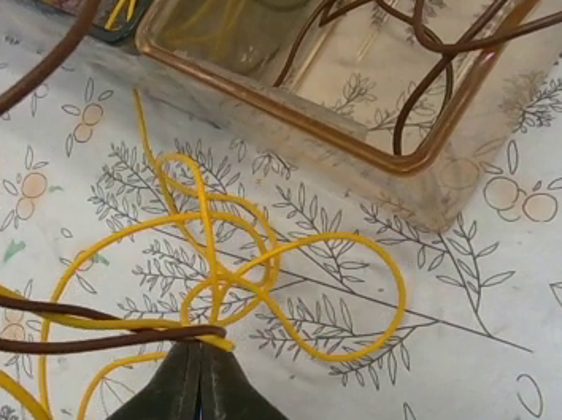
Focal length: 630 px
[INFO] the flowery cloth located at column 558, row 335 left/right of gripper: right
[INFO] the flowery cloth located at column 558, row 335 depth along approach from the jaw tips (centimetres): 0.8
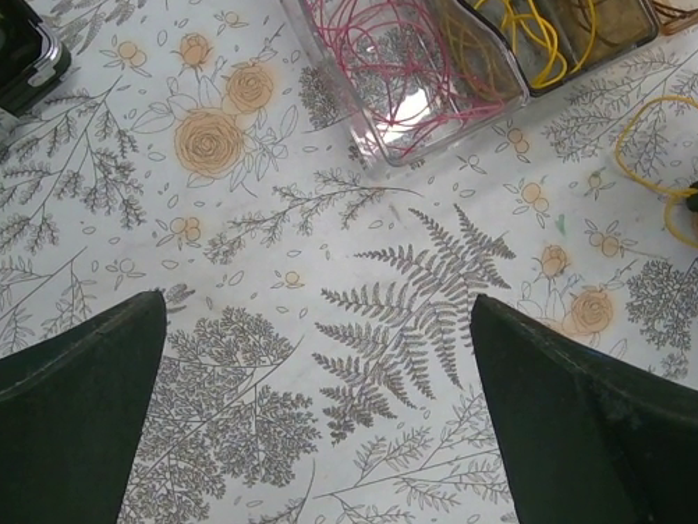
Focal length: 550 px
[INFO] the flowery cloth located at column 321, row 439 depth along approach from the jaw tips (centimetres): 3.3
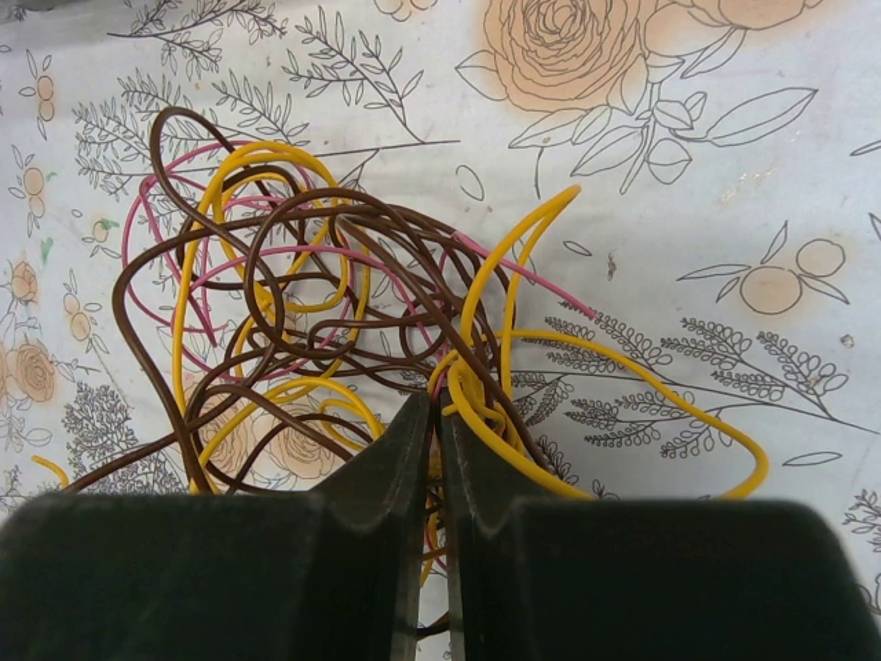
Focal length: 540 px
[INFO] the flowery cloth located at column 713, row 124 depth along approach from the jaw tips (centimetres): 2.8
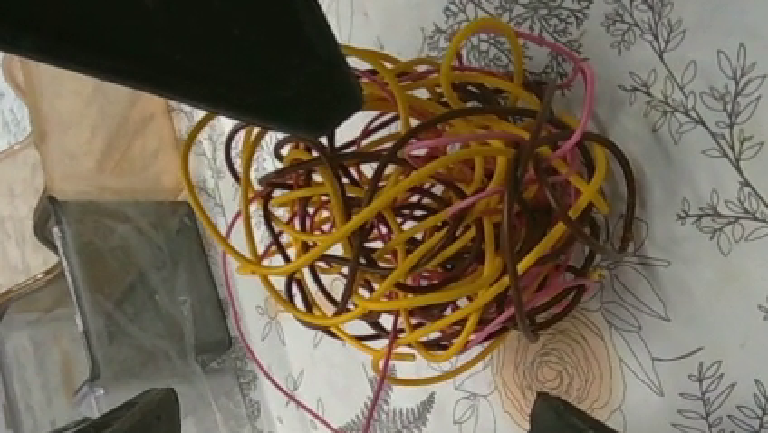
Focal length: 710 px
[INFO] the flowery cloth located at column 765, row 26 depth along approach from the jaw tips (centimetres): 5.0
